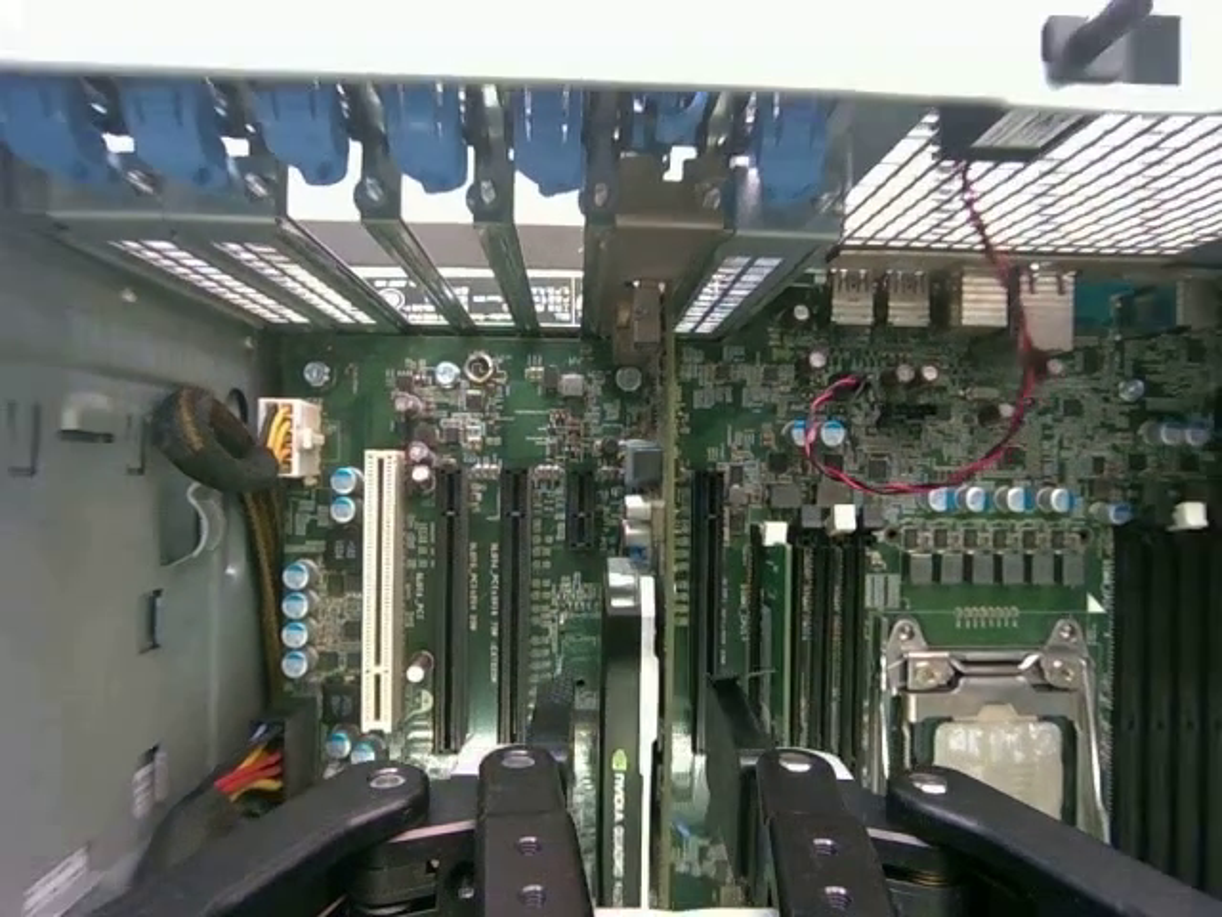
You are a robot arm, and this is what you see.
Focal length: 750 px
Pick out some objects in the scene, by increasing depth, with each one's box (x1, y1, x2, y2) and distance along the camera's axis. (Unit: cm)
blue plastic latch: [0, 76, 116, 183]; 11.7 cm
blue plastic latch: [378, 84, 468, 193]; 11.9 cm
blue plastic latch: [120, 80, 229, 191]; 11.9 cm
blue plastic latch: [254, 84, 349, 185]; 11.9 cm
blue plastic latch: [750, 94, 829, 204]; 12.1 cm
blue plastic latch: [514, 90, 586, 197]; 12.4 cm
blue plastic latch: [647, 92, 708, 147]; 12.4 cm
white power connector: [258, 397, 325, 480]; 22.1 cm
white PCI slot: [361, 451, 405, 734]; 22.8 cm
black PCIe slot: [433, 468, 470, 753]; 24.0 cm
black PCIe slot: [498, 470, 531, 743]; 24.2 cm
black RAM slot: [565, 470, 598, 550]; 24.2 cm
black PCIe slot: [689, 470, 724, 753]; 24.3 cm
black RAM slot: [810, 535, 838, 751]; 24.4 cm
black RAM slot: [836, 535, 865, 774]; 24.5 cm
black PCIe slot: [789, 529, 815, 747]; 24.5 cm
green motherboard: [279, 313, 1222, 907]; 24.8 cm

